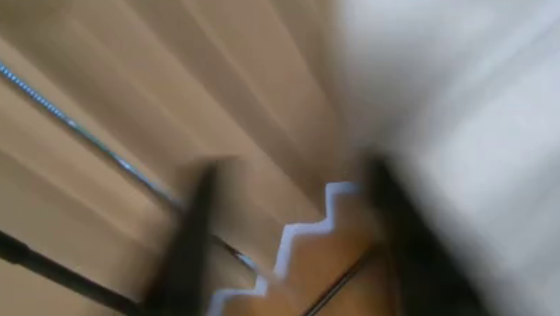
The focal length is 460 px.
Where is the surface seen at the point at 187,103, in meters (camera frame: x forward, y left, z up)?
(0.835, 0.168, 0.098)

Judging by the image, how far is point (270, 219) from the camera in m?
1.164

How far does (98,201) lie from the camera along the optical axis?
33.75 inches

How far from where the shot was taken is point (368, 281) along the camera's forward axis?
1088 millimetres

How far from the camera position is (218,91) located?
83.9 cm

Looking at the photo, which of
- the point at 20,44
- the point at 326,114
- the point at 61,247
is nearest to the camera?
the point at 20,44

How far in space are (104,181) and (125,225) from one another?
15.0 centimetres

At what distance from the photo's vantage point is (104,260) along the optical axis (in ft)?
2.992

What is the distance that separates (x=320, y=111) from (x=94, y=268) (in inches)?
22.62

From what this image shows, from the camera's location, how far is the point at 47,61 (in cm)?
65.2

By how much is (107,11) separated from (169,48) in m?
0.105

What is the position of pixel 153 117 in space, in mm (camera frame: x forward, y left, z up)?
(831, 228, 73)

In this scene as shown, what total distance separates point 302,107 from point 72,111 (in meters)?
0.472

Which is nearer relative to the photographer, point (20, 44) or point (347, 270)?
point (20, 44)

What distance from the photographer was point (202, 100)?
2.712 ft

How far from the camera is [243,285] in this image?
3.823ft

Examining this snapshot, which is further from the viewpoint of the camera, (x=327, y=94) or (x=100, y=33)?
(x=327, y=94)

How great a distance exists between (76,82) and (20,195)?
23.1 cm

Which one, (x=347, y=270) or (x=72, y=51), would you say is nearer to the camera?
(x=72, y=51)

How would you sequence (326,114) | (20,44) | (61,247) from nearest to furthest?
(20,44)
(61,247)
(326,114)

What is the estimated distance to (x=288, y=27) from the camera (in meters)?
0.857

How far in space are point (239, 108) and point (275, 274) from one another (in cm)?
50.9

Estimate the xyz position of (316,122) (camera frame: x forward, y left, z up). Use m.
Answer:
(1.040, -0.079, 0.077)
